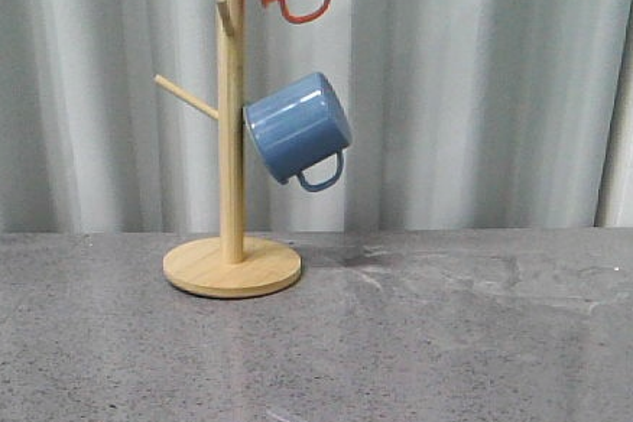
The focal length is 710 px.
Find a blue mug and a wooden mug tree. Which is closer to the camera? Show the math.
Blue mug: pixel (299, 126), depth ≈ 55.0 cm
Wooden mug tree: pixel (229, 266), depth ≈ 63.3 cm
Compare the depths: 55.0 < 63.3
Answer: blue mug
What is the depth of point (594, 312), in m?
0.557
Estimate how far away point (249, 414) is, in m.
0.432
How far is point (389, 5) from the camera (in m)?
0.705
